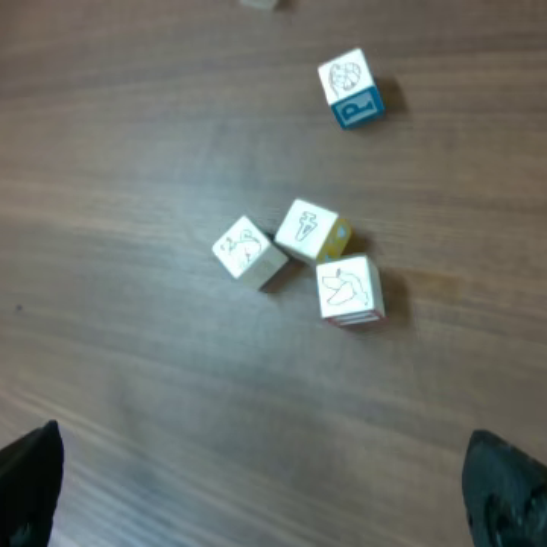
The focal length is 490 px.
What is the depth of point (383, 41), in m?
0.331
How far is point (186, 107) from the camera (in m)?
0.392
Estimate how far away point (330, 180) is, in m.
0.321
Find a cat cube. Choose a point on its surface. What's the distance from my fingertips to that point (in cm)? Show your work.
Where the fingertips would meet: pixel (261, 453), depth ≈ 9.5 cm
Cat cube: pixel (350, 287), depth ≈ 26.5 cm
Forward = object depth - fingertip depth = 26.5 - 9.5 = 17.0 cm
Right of the fingertips ≈ 4.7 cm
Down from the fingertips ≈ -2.7 cm
Distance = √(forward² + right² + down²) = √(17.0² + 4.7² + (-2.7)²) = 17.8 cm
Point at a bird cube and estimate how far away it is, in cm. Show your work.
Pixel: (353, 96)
Edges: (337, 58), (364, 122)
Apparent span = √((364 - 337)² + (122 - 58)²) = 69 px
True span ≈ 4.3 cm
Depth = focal length × true span / apparent span = 490 × 4.3 / 69 = 30.5 cm
